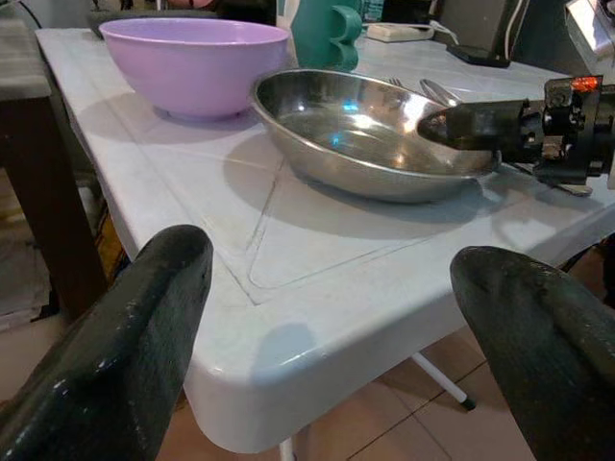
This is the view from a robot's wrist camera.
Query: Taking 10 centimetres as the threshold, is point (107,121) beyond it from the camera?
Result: yes
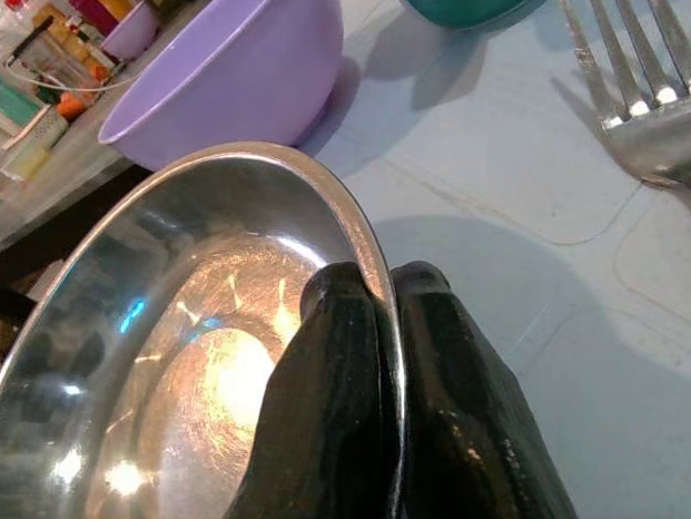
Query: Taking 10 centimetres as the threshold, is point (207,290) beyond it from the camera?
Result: yes
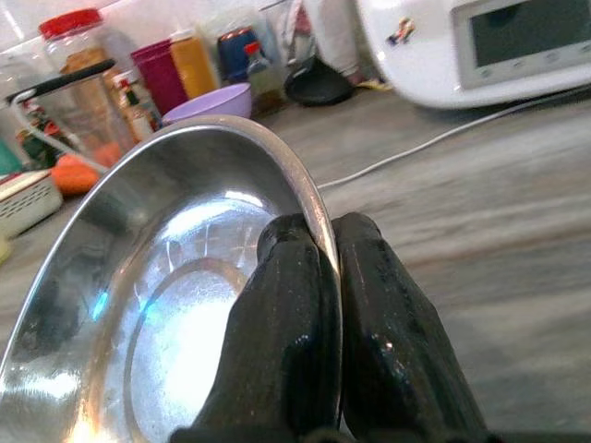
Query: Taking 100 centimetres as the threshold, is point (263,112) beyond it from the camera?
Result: no
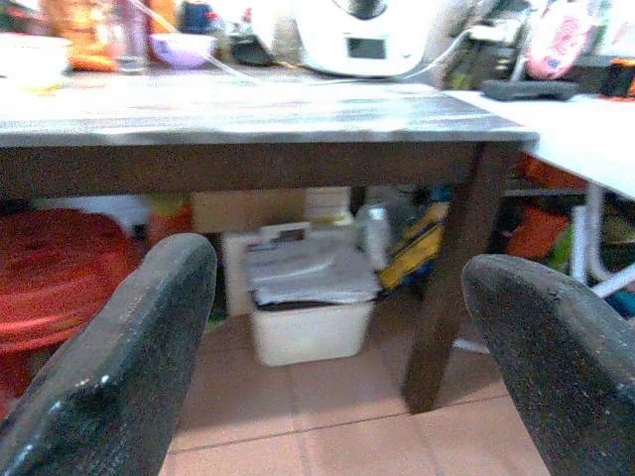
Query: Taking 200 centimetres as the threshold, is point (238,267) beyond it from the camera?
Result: no
